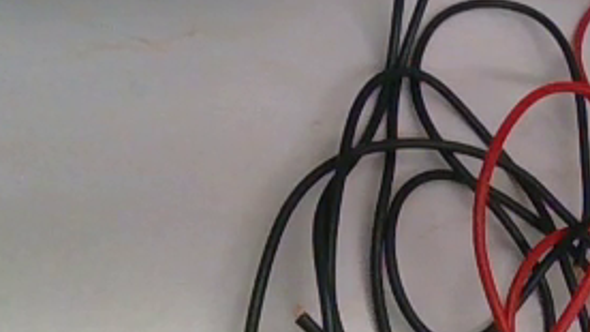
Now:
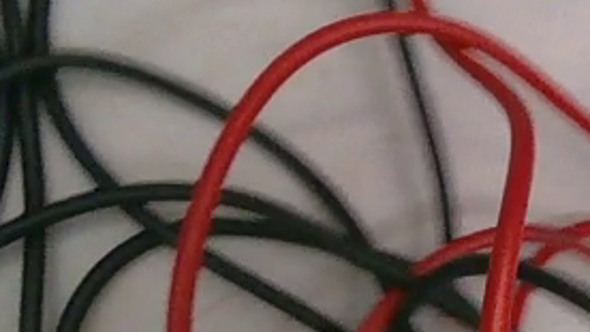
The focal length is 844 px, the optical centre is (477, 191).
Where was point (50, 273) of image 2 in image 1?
[396, 171]
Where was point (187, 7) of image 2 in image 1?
[474, 76]
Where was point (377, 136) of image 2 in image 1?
[551, 168]
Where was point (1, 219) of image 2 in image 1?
[375, 139]
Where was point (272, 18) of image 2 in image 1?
[511, 95]
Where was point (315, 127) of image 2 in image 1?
[523, 153]
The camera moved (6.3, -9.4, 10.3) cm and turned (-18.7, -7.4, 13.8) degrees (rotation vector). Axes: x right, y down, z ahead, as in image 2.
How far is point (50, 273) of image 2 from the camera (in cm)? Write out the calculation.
In image 1: (396, 171)
Lens distortion: small
With the camera's turn undone = (396, 171) rotated by (18.7, 7.4, -13.8) degrees = (466, -106)
Shift in x = 466 - 50 = 416 px
Pixels from centre = 466 - 477 = -11 px
Depth = (focal length × move right - pixels from centre × move ahead) / shift = (844 × 6.3 - (-11) × 10.3) / 416 = (5317.2 - (-113.3)) / 416 = 5430.5 / 416 = 13.1 cm
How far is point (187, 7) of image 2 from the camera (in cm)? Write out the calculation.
In image 1: (474, 76)
Lens distortion: small
With the camera's turn undone = (474, 76) rotated by (18.7, 7.4, -13.8) degrees = (523, -238)
Shift in x = 523 - 187 = 336 px
Pixels from centre = 523 - 477 = 46 px
Depth = (focal length × move right - pixels from centre × move ahead) / shift = (844 × 6.3 - 46 × 10.3) / 336 = (5317.2 - 473.8) / 336 = 4843.4 / 336 = 14.4 cm
